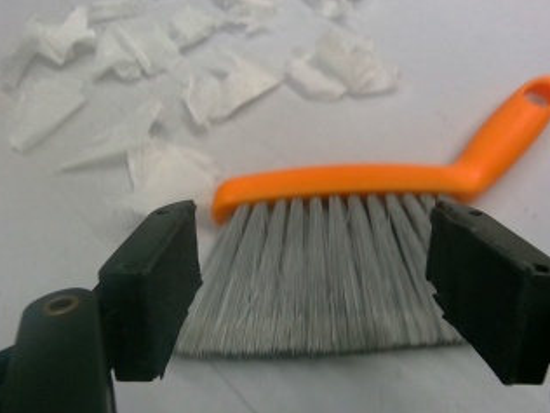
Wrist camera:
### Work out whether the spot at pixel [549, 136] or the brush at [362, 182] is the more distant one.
The spot at pixel [549, 136]

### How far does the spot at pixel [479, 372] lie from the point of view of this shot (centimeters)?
13.6cm

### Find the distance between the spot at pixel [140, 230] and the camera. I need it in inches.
3.3in

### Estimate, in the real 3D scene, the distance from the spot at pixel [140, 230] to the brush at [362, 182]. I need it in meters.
0.110m

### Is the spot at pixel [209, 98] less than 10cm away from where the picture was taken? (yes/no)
No

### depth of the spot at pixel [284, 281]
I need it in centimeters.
14.9cm

